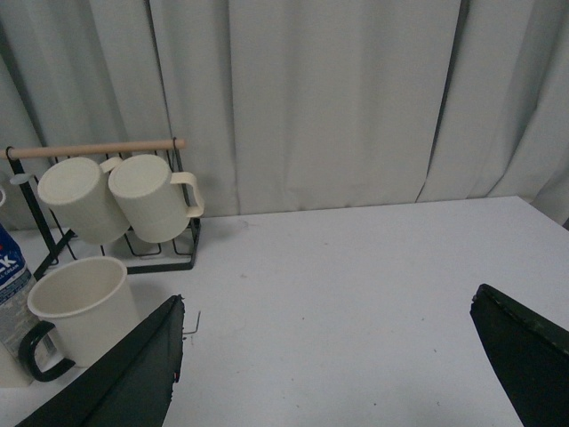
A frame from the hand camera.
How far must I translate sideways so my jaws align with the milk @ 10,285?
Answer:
left by 259 mm
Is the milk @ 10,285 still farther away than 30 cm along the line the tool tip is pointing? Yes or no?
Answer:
no
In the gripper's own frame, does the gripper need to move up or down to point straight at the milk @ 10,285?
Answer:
down
